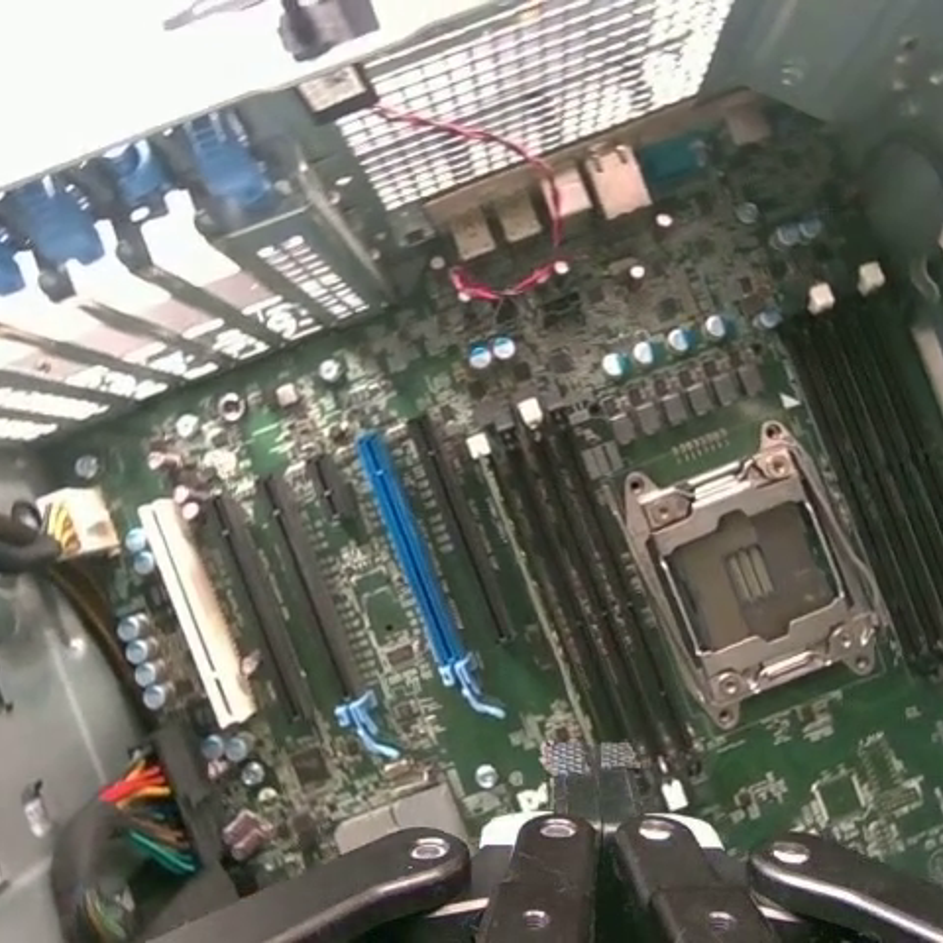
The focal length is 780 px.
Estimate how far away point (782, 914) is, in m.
0.097
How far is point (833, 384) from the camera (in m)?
0.298
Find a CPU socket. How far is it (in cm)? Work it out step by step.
Position in the image: (757, 578)
Opposite edges: (714, 469), (797, 677)
Size in the image = √((797 − 714)² + (677 − 469)²) = 224 px
True size ≈ 8.5 cm
Distance from the camera = focal length × true size ÷ size in the image = 780 × 8.5 ÷ 224 = 29.6 cm
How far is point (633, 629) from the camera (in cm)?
29.4
